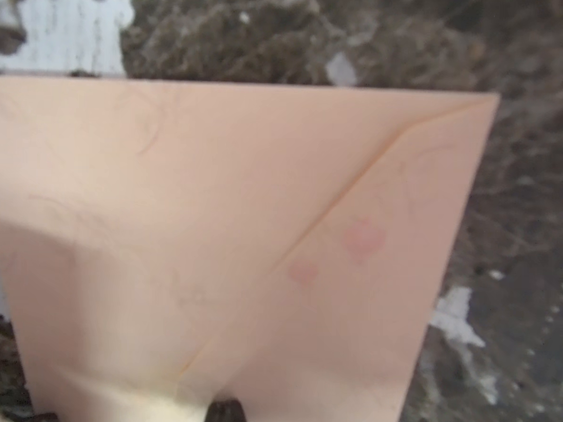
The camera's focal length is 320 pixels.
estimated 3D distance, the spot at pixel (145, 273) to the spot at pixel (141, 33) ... 5.1 cm.
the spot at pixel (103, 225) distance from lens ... 7.1 cm.
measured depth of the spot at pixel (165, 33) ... 6.0 cm.
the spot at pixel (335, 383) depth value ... 9.0 cm.
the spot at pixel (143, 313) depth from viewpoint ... 8.0 cm.
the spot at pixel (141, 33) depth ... 6.0 cm.
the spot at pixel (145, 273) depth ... 7.6 cm.
